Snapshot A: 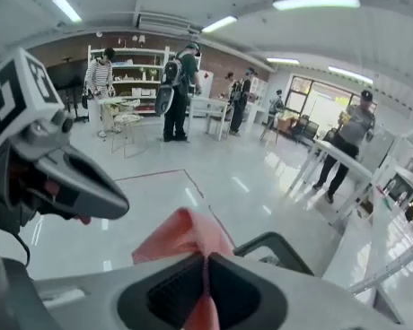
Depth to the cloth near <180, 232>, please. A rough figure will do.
The estimated depth of the cloth near <180, 232> from the camera is 0.1 m.
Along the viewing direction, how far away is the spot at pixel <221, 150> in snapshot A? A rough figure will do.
The spot at pixel <221, 150> in snapshot A appears at a camera distance of 2.4 m.
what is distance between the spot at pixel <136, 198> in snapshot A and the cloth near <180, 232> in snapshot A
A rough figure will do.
The vector from the spot at pixel <136, 198> in snapshot A to the cloth near <180, 232> in snapshot A has a length of 1.3 m.
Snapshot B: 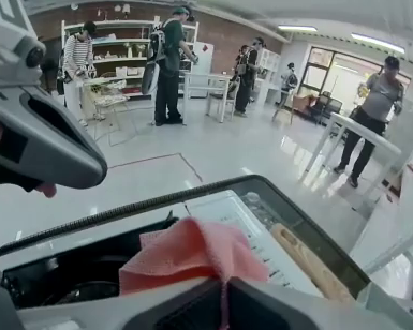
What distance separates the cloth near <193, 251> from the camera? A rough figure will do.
The distance between the camera and the cloth near <193, 251> comes out to 0.1 m.
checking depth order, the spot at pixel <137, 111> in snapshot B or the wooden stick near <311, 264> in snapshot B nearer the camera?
From the camera's viewpoint, the closer of the spot at pixel <137, 111> in snapshot B and the wooden stick near <311, 264> in snapshot B is the wooden stick near <311, 264> in snapshot B.
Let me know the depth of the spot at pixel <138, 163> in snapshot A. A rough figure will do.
The spot at pixel <138, 163> in snapshot A sits 1.7 m from the camera.
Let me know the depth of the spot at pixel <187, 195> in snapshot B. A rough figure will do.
The distance between the lens and the spot at pixel <187, 195> in snapshot B is 0.3 m.
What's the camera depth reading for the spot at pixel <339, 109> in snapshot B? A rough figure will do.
The spot at pixel <339, 109> in snapshot B appears at a camera distance of 3.8 m.
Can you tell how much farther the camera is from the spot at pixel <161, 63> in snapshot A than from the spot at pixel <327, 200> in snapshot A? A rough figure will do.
The depth offset of the spot at pixel <161, 63> in snapshot A relative to the spot at pixel <327, 200> in snapshot A is 1.7 m.
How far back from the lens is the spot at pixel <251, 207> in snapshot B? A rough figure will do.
The distance between the camera and the spot at pixel <251, 207> in snapshot B comes out to 0.3 m.
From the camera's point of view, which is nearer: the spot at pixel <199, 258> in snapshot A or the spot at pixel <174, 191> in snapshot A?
Comparing the spot at pixel <199, 258> in snapshot A with the spot at pixel <174, 191> in snapshot A, the nearer to the camera is the spot at pixel <199, 258> in snapshot A.
